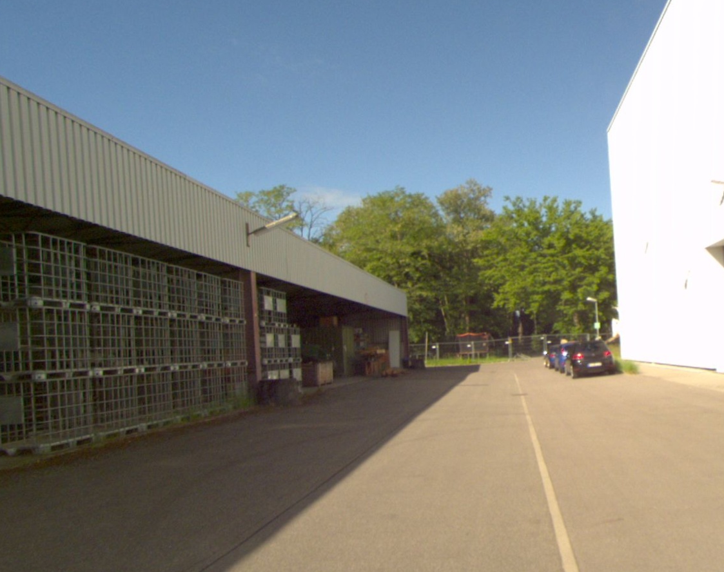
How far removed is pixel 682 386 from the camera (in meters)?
15.0

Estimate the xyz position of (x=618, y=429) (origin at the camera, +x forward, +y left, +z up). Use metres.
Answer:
(9.51, -4.57, -2.51)

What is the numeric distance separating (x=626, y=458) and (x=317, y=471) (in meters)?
4.24

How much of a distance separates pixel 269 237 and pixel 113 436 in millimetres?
8960

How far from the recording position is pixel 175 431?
13356 mm

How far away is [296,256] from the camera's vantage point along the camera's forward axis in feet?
71.1

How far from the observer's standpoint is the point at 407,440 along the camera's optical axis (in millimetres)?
10313

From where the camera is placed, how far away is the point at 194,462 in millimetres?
9822

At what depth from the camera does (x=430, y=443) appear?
9.84m

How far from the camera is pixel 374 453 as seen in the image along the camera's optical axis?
930cm

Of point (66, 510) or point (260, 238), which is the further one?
point (260, 238)

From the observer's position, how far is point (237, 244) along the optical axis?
17.4 meters

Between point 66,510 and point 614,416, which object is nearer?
point 66,510

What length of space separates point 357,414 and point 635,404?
6.88 m

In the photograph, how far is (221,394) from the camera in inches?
612

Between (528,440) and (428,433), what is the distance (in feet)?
7.31

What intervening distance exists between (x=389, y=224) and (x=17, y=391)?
153 ft

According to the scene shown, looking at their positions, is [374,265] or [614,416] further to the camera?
[374,265]

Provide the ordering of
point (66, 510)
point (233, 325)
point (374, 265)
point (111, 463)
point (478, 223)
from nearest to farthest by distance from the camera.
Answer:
point (66, 510), point (111, 463), point (233, 325), point (374, 265), point (478, 223)

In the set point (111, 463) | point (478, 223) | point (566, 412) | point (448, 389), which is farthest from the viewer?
point (478, 223)

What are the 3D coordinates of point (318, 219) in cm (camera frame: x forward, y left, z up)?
(5840, 316, 605)

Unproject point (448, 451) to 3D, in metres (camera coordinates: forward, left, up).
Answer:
(9.02, -1.41, -2.60)

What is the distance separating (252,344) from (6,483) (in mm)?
9259
